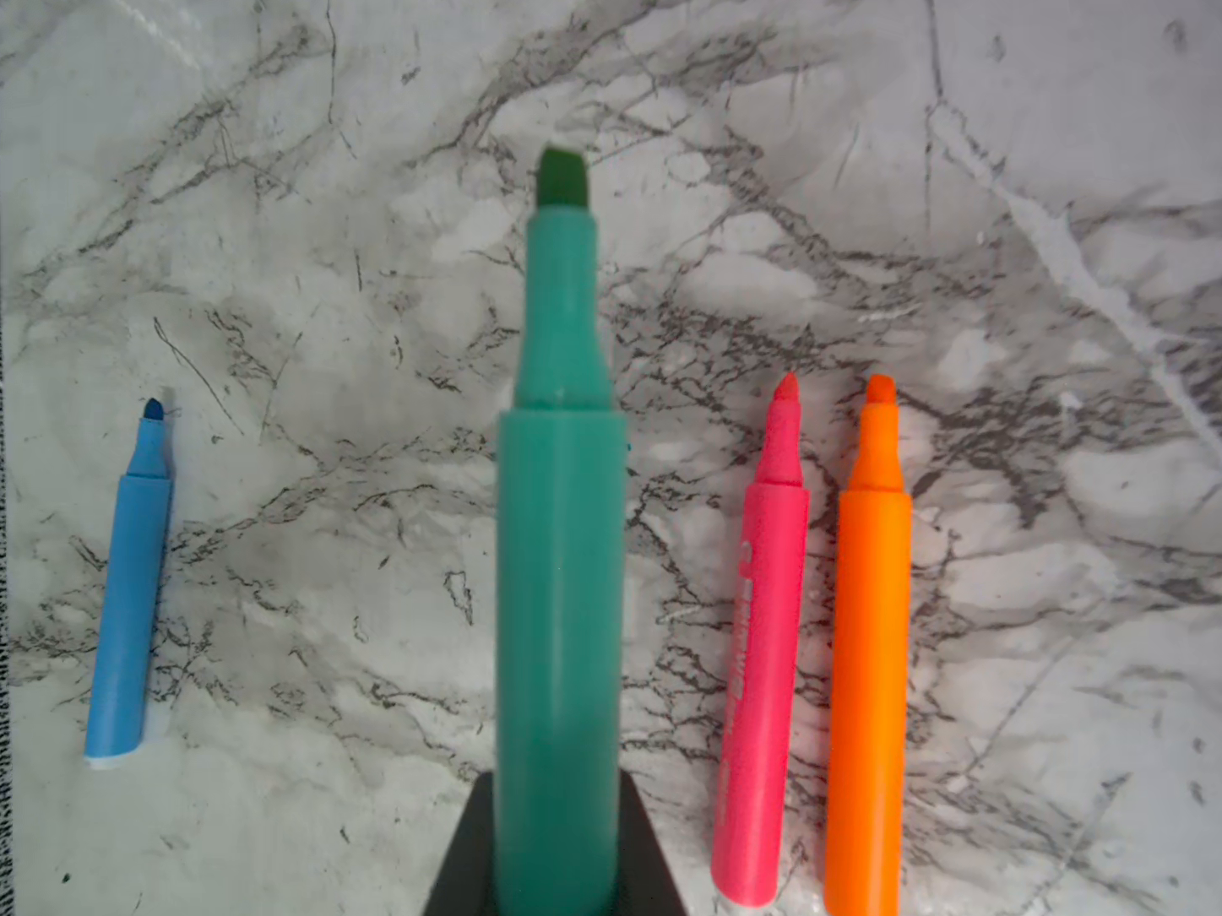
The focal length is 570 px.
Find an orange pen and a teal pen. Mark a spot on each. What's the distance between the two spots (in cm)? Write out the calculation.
Orange pen: at (872, 543), depth ≈ 13.0 cm
Teal pen: at (562, 430), depth ≈ 6.3 cm
Offset in the image plane ≈ 7.5 cm
Depth offset = 13.0 − 6.3 = 6.7 cm
Distance = √(offset in the image plane² + depth offset²) = √(7.5² + 6.7²) = 10.1 cm
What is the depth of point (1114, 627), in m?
0.127
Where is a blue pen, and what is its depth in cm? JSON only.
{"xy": [146, 483], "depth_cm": 20.1}
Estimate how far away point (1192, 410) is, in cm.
12.4
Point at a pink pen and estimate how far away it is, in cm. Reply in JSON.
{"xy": [776, 497], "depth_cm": 13.7}
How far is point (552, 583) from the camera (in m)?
0.064
